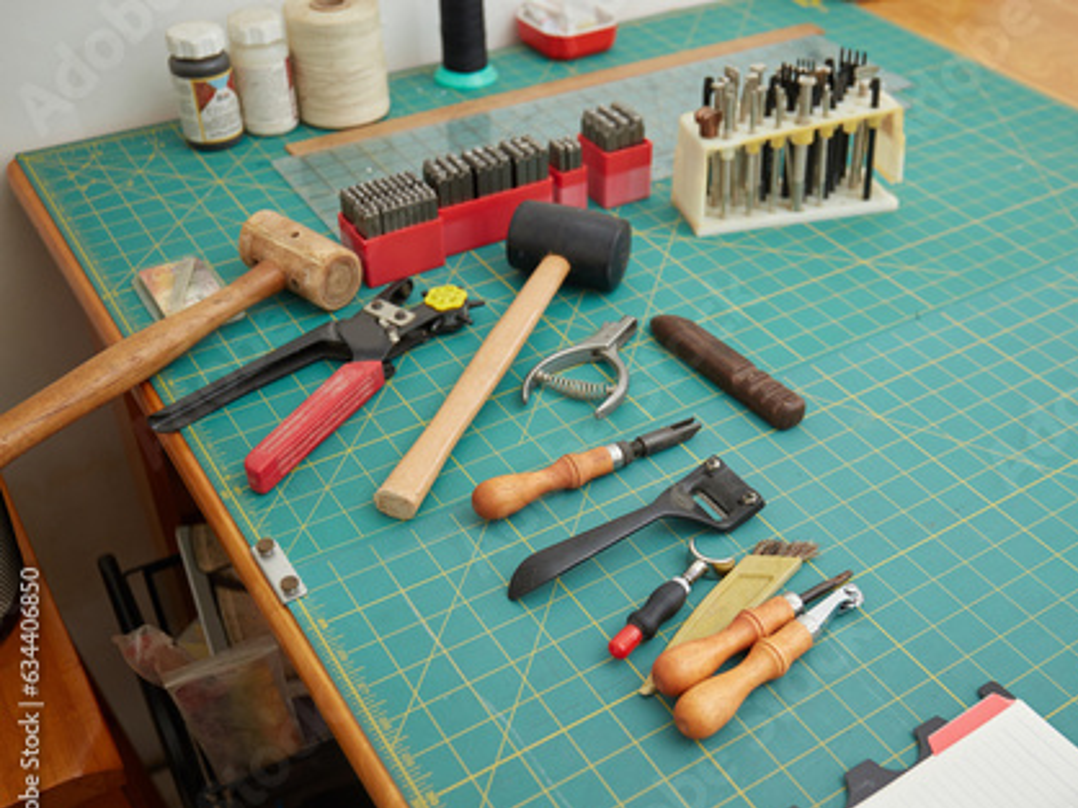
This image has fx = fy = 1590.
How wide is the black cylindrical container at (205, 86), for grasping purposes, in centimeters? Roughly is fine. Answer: 4
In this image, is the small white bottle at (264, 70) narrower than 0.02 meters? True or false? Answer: False
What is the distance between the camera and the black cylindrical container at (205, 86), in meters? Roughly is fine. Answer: 1.24
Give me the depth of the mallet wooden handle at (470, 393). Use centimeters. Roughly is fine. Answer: 103
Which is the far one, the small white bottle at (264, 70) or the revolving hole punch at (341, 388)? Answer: small white bottle
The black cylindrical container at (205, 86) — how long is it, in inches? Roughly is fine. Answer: 4
